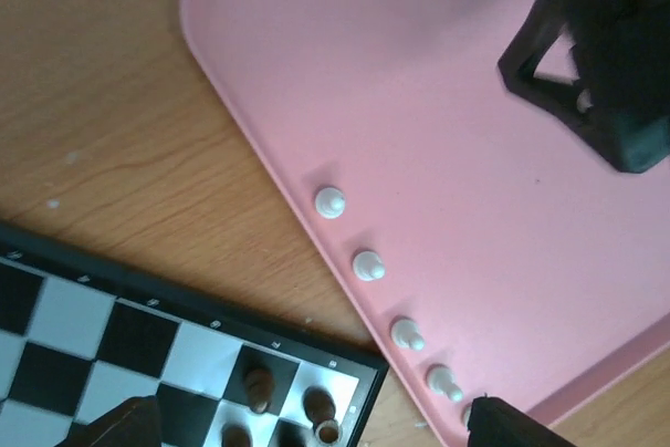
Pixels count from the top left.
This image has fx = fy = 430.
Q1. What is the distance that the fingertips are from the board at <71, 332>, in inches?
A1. 6.2 inches.

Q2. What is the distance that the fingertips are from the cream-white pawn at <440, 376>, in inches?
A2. 6.6 inches.

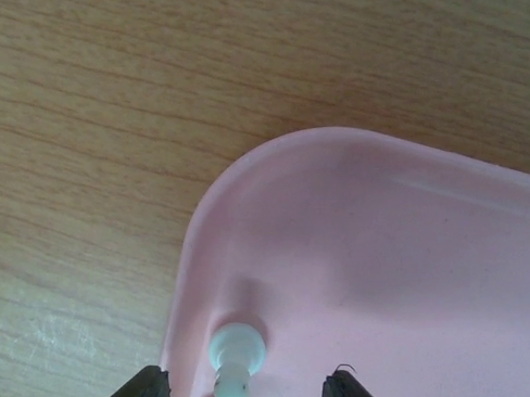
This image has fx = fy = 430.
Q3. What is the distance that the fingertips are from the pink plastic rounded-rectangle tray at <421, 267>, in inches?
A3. 2.2 inches.

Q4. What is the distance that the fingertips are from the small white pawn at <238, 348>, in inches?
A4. 0.7 inches.

